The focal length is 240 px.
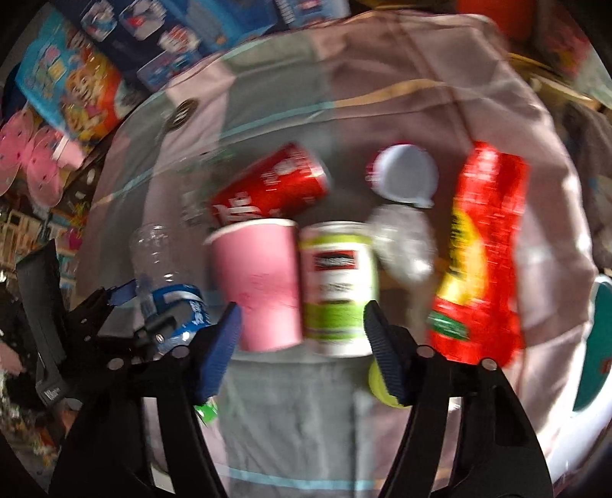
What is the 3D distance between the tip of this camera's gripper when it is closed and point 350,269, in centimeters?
4.1

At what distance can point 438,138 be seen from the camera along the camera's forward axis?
196mm

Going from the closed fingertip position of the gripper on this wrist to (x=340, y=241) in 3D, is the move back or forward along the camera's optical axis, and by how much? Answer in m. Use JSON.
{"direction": "forward", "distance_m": 0.021}

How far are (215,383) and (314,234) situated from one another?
0.363 ft

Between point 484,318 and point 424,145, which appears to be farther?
point 424,145

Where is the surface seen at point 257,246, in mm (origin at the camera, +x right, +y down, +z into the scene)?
(-29, 0, 151)

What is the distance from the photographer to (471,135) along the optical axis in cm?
18.1

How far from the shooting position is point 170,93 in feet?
1.07

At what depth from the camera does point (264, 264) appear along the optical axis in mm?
151

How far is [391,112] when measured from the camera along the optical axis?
219mm

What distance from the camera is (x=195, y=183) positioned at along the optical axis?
0.23m

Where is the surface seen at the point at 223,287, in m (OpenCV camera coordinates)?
(-0.055, 0.028, 0.156)

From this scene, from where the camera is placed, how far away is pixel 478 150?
0.506 ft

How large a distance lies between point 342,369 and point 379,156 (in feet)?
0.61

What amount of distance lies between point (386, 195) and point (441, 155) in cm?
8.9

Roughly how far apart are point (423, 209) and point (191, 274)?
0.24 metres

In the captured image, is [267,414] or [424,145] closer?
[267,414]

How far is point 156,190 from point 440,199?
14.43 inches

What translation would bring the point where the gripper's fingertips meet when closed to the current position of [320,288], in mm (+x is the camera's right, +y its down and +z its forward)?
(10, -10, 21)

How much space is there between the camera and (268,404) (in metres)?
0.18

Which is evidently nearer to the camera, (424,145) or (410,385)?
(410,385)

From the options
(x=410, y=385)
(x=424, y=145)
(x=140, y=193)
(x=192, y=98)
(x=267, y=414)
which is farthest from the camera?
(x=192, y=98)

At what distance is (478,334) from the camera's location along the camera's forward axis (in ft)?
0.39

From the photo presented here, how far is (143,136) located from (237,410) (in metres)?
0.51

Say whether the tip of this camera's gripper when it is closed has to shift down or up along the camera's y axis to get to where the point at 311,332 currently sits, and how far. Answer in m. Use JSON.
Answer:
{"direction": "down", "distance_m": 0.020}

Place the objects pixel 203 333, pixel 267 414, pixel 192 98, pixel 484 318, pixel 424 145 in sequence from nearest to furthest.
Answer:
1. pixel 203 333
2. pixel 484 318
3. pixel 267 414
4. pixel 424 145
5. pixel 192 98

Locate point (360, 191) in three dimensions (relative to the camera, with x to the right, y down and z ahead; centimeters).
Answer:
(5.3, -5.1, 20.8)
